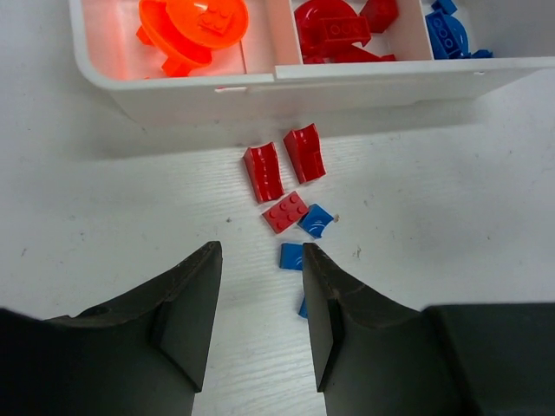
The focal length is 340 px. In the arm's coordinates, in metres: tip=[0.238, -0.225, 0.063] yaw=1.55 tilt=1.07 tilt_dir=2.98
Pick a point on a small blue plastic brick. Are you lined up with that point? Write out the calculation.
Small blue plastic brick: pixel (316, 220)
Where the gripper would land if it went straight down: (246, 255)
Offset right in the picture ≈ 0.044 m
Offset up in the picture ≈ 0.021 m
Picture right, in the arm's axes = (cos(yaw), sin(yaw)) = (cos(1.55), sin(1.55)) = (0.021, 1.000)
Picture up, in the arm's axes = (-sin(yaw), cos(yaw)) = (-1.000, 0.021)
Move = offset right · picture right + offset up · picture up = 0.044 · (0.021, 1.000) + 0.021 · (-1.000, 0.021) = (-0.020, 0.044) m
Target = tip + move = (0.238, -0.225) + (-0.020, 0.044) = (0.218, -0.181) m
Length of the move = √((-0.020)² + 0.044²) = 0.048 m
Lined up (within 0.02 m)? 0.048 ≥ 0.02, so no
